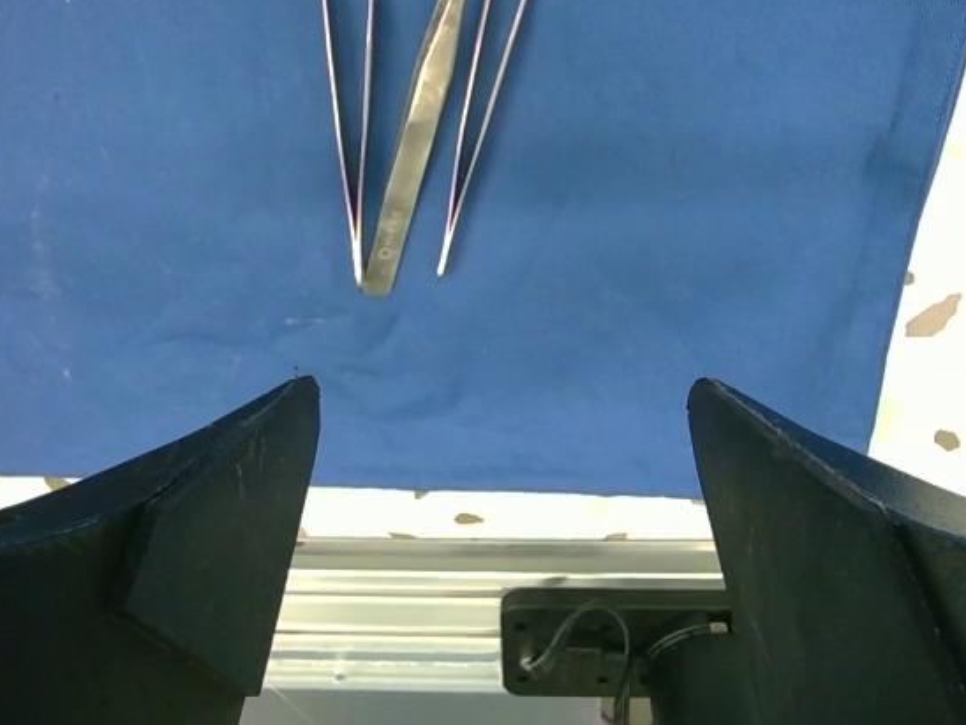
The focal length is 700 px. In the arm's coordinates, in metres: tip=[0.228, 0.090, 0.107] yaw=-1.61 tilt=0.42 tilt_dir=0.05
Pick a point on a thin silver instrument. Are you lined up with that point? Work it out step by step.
Thin silver instrument: at (453, 212)
Going straight down, the gripper lands at: (515, 247)
Error right in the image ≈ -0.019 m
Error up in the image ≈ 0.012 m
Image right, in the arm's axes = (cos(yaw), sin(yaw)) = (cos(-1.61), sin(-1.61)) = (-0.039, -0.999)
Image up, in the arm's axes = (-sin(yaw), cos(yaw)) = (0.999, -0.039)
Move = error right * image right + error up * image up = -0.019 * (-0.039, -0.999) + 0.012 * (0.999, -0.039) = (0.013, 0.019) m
Goal = tip + move = (0.228, 0.090) + (0.013, 0.019) = (0.241, 0.109) m
Distance to move = sqrt(0.013^2 + 0.019^2) = 0.023 m
Lined up (within 0.02 m)? 0.023 >= 0.02, so no
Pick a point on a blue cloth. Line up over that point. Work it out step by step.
Blue cloth: at (713, 152)
Going straight down, the gripper lands at: (515, 247)
Error right in the image ≈ 0.061 m
Error up in the image ≈ 0.032 m
Image right, in the arm's axes = (cos(yaw), sin(yaw)) = (cos(-1.61), sin(-1.61)) = (-0.039, -0.999)
Image up, in the arm's axes = (-sin(yaw), cos(yaw)) = (0.999, -0.039)
Move = error right * image right + error up * image up = 0.061 * (-0.039, -0.999) + 0.032 * (0.999, -0.039) = (0.030, -0.062) m
Goal = tip + move = (0.228, 0.090) + (0.030, -0.062) = (0.258, 0.028) m
Distance to move = sqrt(0.030^2 + (-0.062)^2) = 0.069 m
Lined up before the move (within 0.02 m)? 0.069 >= 0.02, so no
